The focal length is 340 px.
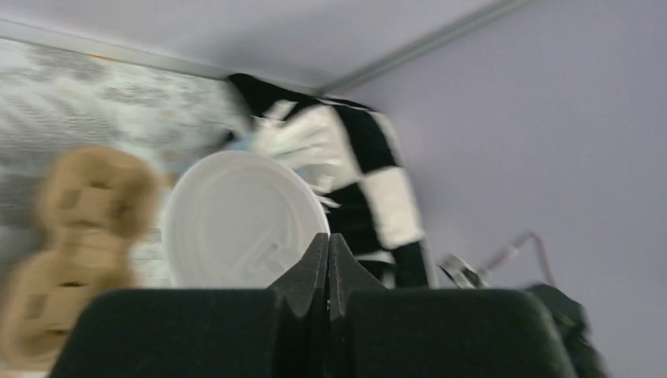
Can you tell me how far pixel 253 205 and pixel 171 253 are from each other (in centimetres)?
4.6

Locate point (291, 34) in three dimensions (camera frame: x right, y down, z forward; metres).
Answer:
(-0.078, -0.282, 0.600)

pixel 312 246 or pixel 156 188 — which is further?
pixel 156 188

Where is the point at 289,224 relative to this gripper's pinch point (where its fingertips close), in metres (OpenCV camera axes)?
(-0.022, -0.002, 0.031)

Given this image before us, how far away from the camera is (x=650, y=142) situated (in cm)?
61.7

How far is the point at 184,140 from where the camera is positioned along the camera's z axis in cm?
54.1

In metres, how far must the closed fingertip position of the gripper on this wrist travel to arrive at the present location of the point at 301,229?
0.035

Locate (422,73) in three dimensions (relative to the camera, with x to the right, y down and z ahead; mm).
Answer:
(213, -289, 820)

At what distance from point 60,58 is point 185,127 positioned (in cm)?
17.4

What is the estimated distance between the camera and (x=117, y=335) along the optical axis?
31 millimetres

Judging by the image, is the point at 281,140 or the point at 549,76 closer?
the point at 281,140

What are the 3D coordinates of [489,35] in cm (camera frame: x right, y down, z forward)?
(33.9, -34.3, 73.5)

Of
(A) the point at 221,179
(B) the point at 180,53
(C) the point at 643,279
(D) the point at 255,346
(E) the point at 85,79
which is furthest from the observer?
(C) the point at 643,279

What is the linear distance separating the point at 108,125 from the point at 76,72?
0.075m

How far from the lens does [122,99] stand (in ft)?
1.552

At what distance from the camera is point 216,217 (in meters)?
0.171

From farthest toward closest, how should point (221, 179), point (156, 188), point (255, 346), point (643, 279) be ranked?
point (643, 279)
point (156, 188)
point (221, 179)
point (255, 346)

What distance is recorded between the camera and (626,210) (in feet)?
2.130

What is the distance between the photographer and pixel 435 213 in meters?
0.849

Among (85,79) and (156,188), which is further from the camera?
(85,79)

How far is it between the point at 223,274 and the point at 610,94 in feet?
2.569

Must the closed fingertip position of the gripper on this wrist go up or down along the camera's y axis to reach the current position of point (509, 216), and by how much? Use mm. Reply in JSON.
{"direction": "down", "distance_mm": 36}

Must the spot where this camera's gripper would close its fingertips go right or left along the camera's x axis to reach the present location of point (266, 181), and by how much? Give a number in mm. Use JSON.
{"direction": "left", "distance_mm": 35}

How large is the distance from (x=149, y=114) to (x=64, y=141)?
0.125m

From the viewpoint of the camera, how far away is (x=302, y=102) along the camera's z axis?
634 millimetres

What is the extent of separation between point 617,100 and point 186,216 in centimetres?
79.0

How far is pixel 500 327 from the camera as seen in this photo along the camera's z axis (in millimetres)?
32
